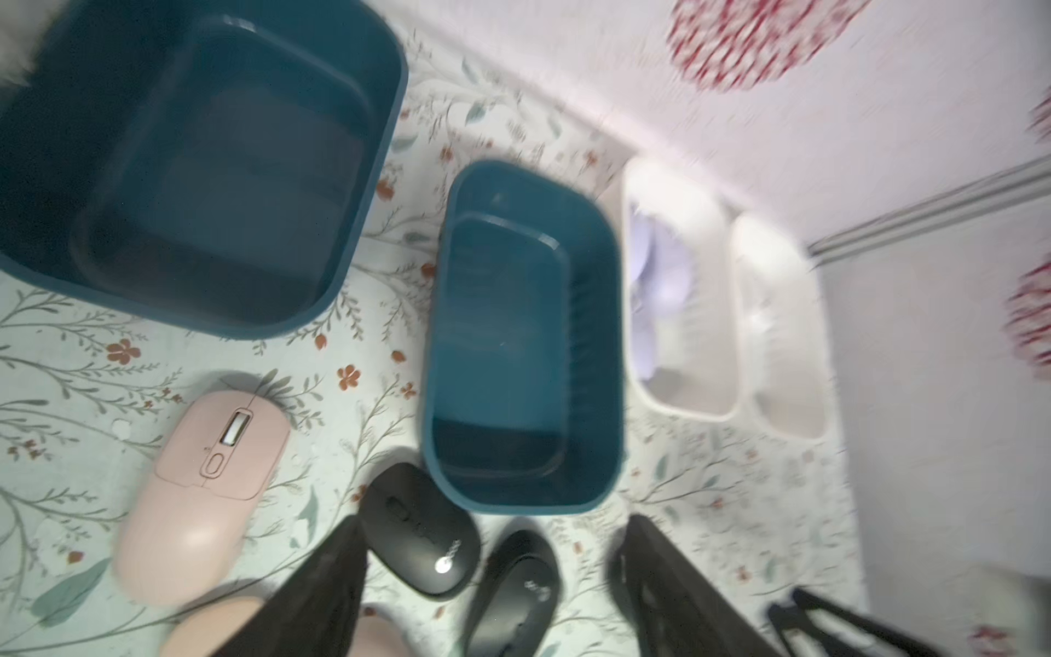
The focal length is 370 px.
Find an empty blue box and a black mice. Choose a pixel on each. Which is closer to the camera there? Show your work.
Empty blue box: at (603, 340), depth ≈ 32.5 cm
Black mice: at (420, 529), depth ≈ 24.6 cm
Compare the depths: 24.6 < 32.5
Closer: black mice
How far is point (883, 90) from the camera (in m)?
0.414
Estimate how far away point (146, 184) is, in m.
0.244
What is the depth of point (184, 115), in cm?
26.3
